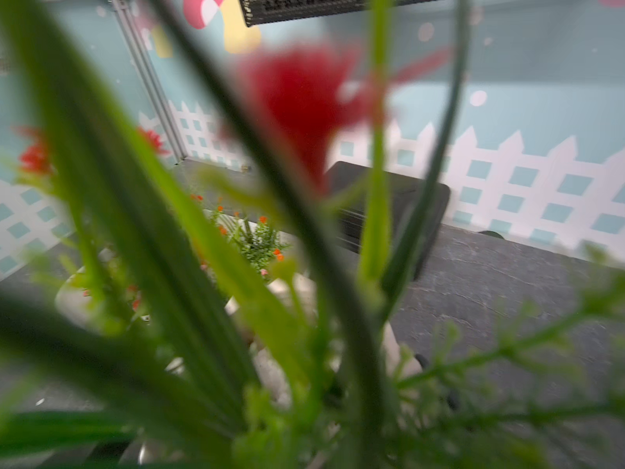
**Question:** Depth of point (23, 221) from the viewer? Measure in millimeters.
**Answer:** ~558 millimeters

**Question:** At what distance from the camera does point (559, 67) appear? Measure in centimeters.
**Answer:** ~35.9 centimeters

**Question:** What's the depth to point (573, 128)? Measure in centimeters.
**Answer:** ~38.7 centimeters

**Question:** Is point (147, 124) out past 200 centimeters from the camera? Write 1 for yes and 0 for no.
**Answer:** 0

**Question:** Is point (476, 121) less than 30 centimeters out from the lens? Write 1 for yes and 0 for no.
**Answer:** 0

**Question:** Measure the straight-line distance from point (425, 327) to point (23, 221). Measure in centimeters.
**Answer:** ~86.3 centimeters

